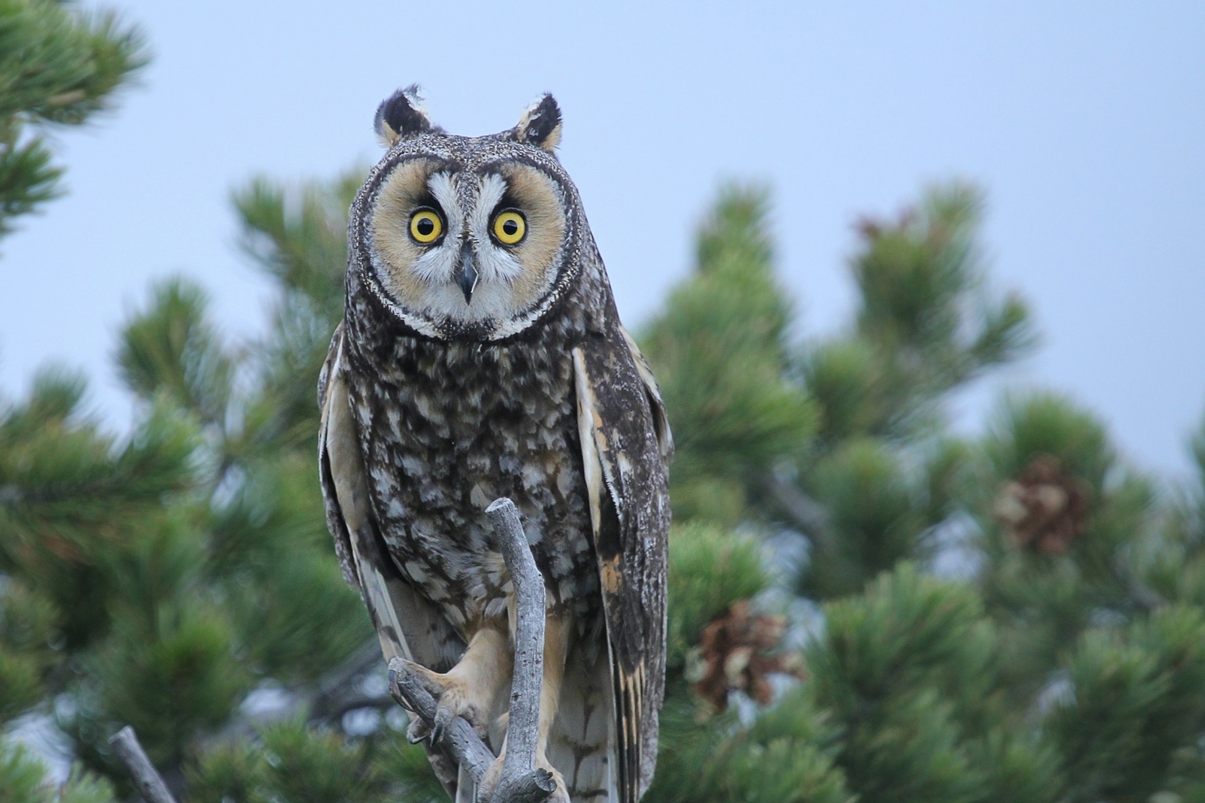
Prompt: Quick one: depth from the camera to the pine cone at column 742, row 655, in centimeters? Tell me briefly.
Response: It's about 85.4 cm away.

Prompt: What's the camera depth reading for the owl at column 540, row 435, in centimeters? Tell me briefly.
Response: I'd say 80.1 cm.

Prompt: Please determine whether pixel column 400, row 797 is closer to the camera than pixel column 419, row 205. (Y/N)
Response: N

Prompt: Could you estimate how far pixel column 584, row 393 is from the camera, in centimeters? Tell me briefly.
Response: It's roughly 79.6 cm from the lens.

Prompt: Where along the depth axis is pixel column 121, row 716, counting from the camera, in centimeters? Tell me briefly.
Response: 96.3 cm or so.

